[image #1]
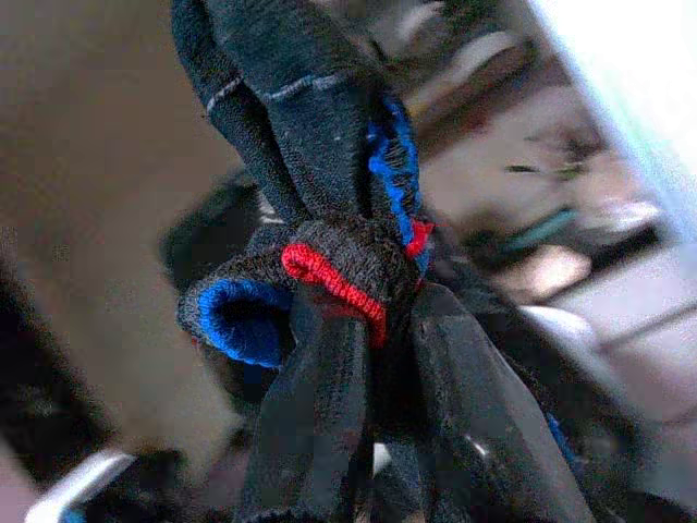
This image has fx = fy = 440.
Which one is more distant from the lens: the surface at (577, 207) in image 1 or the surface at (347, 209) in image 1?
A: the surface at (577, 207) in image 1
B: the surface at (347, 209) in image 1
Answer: A
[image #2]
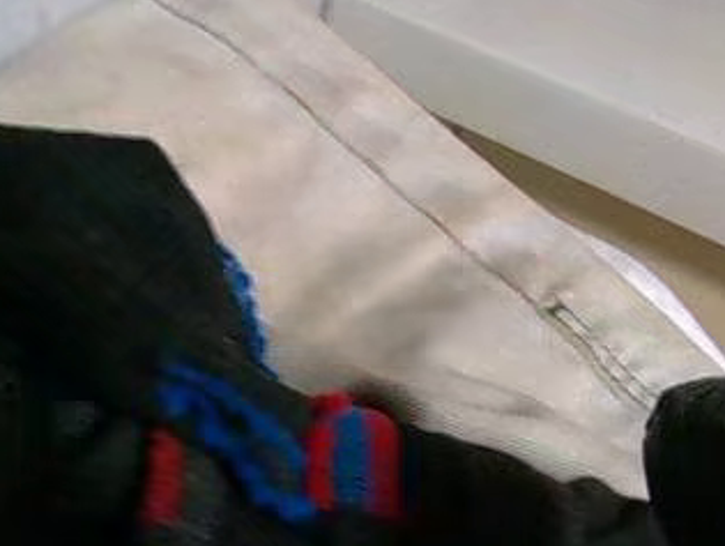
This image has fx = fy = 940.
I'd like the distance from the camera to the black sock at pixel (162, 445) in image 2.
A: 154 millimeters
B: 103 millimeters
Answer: B
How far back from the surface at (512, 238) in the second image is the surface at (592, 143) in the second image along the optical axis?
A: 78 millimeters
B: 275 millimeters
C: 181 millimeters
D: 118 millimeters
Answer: C
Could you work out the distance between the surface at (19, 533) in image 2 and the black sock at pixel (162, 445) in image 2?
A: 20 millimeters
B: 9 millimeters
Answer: A
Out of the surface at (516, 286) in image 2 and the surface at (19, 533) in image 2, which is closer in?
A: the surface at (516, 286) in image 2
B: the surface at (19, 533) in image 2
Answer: B
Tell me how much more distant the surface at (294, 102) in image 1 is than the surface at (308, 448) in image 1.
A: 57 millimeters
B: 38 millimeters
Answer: B
